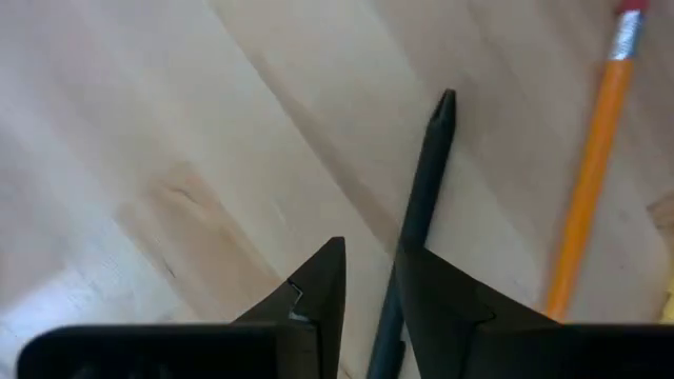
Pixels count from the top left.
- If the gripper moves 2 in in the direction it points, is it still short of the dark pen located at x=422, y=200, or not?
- no
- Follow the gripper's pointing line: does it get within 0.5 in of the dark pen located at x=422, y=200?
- no
